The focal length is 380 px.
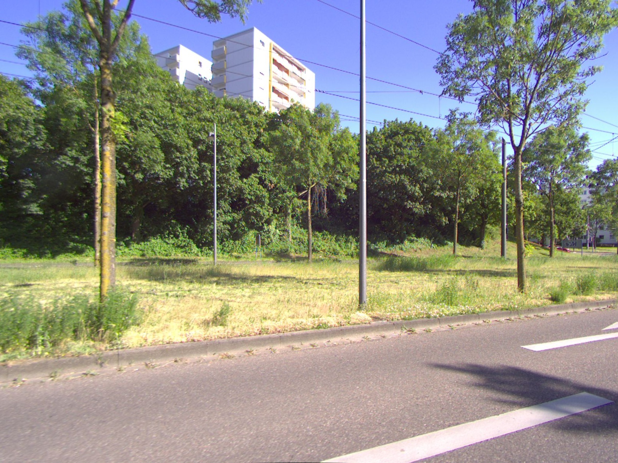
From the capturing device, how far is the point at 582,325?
6.57 m

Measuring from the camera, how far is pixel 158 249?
25.7 metres

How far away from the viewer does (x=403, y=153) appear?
3278cm

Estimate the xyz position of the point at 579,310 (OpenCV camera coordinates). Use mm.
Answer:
(5523, 1556, 7837)

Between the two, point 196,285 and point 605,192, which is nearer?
point 196,285

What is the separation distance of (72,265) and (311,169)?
36.2ft

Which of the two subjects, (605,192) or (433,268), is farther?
(605,192)

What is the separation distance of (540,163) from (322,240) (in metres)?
18.5

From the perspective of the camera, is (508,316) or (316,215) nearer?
(508,316)

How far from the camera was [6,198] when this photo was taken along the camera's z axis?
26.8 m

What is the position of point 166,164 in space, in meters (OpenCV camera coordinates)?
(-8.11, -3.67, 21.57)

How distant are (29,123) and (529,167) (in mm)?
33075

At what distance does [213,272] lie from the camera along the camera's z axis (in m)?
12.5

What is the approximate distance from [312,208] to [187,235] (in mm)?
14194

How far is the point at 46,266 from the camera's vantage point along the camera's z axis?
1166 cm

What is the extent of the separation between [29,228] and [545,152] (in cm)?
3445

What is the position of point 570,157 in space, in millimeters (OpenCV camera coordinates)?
(18623, -5040, 27459)

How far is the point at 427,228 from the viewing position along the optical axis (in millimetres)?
43205

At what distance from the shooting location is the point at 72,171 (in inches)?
824

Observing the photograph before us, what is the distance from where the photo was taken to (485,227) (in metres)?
49.1

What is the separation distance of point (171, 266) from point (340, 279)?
6.52 metres

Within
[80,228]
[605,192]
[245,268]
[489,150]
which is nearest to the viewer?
[245,268]

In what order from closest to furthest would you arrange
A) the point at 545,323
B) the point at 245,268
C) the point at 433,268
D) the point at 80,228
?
the point at 545,323
the point at 245,268
the point at 433,268
the point at 80,228
